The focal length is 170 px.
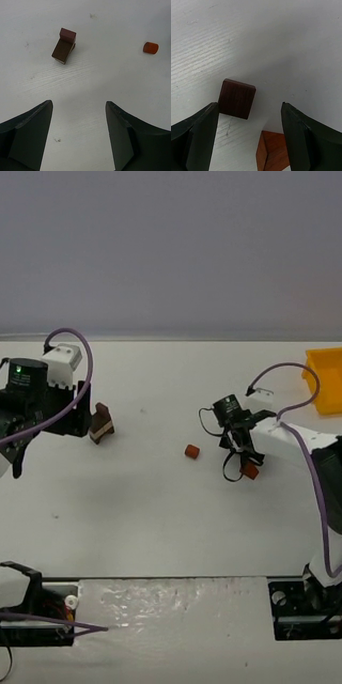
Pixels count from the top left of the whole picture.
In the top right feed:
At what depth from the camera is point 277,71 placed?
163mm

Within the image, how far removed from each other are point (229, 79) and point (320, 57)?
8.7 centimetres

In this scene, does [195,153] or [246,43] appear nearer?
[195,153]

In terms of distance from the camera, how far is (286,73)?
164mm

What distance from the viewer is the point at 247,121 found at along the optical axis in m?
0.170

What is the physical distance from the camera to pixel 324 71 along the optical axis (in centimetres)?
16.7

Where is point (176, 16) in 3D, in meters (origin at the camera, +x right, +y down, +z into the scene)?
(-0.069, -0.060, 0.145)

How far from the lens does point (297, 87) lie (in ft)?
0.549

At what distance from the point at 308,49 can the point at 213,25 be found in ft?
0.294

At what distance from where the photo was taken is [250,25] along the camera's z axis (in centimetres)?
15.2

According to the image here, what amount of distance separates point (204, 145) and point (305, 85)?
107 millimetres

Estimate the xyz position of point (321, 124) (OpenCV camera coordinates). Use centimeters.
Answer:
(3.5, 2.1, 9.6)

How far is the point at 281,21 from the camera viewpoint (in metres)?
0.154

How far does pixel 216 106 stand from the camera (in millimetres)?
138

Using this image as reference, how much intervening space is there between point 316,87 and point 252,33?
0.261ft

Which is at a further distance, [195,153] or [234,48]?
[234,48]

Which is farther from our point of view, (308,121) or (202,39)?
(202,39)
